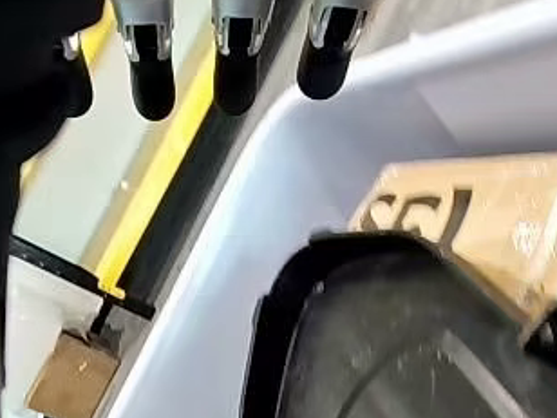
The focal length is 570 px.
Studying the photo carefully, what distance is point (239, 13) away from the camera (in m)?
0.158

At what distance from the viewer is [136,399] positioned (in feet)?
1.189

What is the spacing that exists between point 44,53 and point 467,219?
0.903 feet

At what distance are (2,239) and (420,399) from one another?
158 mm

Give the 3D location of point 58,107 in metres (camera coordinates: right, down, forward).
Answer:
(-0.024, -0.011, 0.060)

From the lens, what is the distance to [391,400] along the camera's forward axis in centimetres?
19.6

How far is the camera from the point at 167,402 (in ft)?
1.223

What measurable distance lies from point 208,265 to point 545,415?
0.254m

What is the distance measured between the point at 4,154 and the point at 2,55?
0.010 meters

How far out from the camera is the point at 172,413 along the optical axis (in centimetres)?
37.5

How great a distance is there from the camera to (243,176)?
15.55 inches

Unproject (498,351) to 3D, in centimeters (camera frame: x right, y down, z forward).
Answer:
(6.4, 4.2, 18.0)

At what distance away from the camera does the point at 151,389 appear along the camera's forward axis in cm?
36.7

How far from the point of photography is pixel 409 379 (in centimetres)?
19.5

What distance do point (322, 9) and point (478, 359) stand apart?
4.43 inches

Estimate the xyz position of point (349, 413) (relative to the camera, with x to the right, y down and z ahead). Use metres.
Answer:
(0.024, 0.071, 0.203)

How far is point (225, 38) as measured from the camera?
16.9cm
